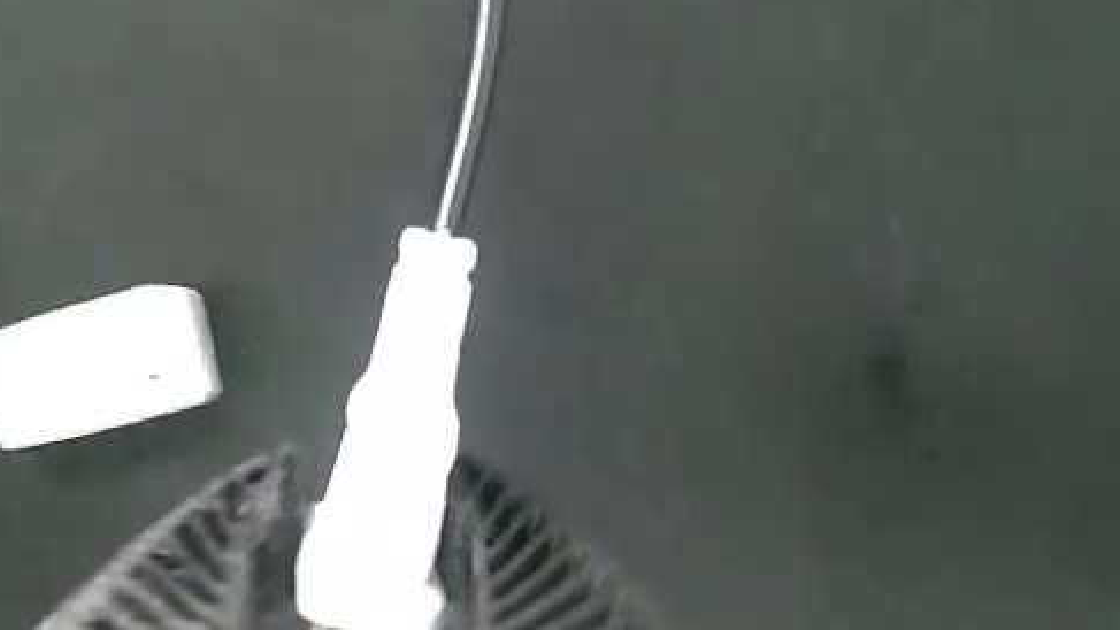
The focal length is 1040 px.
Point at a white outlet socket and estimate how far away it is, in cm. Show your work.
Pixel: (90, 366)
Opposite edges: (68, 306), (101, 431)
Apparent span = √((101 − 68)² + (431 − 306)²) = 129 px
Real span ≈ 3.0 cm
Distance from the camera = focal length × real span / apparent span = 1040 × 3.0 / 129 = 24.2 cm
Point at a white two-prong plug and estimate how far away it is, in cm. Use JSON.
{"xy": [378, 458], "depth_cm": 11.7}
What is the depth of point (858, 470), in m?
0.249
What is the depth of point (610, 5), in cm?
25.2
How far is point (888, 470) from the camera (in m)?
0.249
